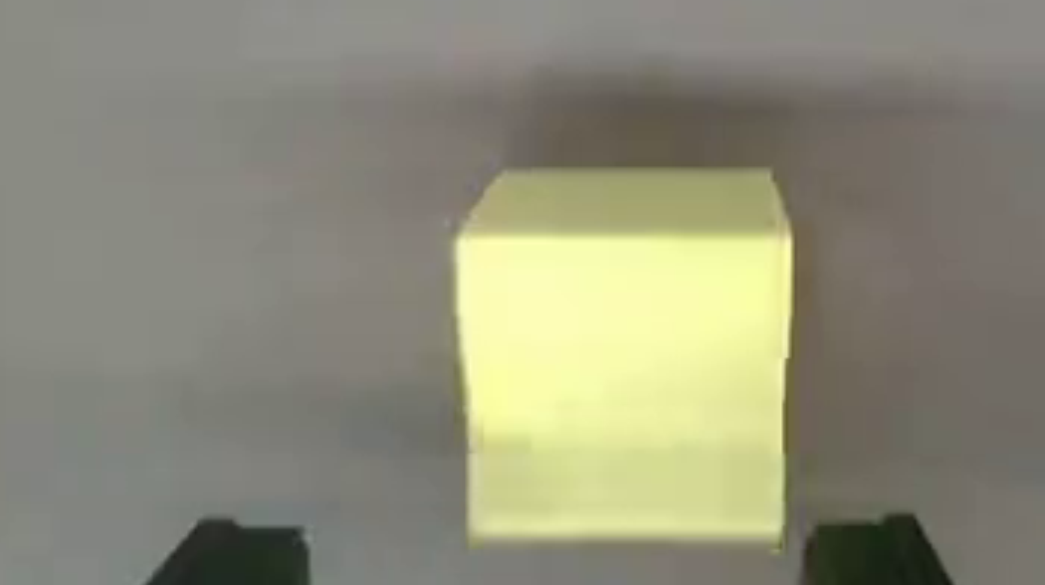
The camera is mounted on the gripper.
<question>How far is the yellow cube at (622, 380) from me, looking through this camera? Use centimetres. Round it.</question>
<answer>21 centimetres</answer>
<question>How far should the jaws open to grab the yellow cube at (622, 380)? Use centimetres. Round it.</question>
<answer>6 centimetres</answer>
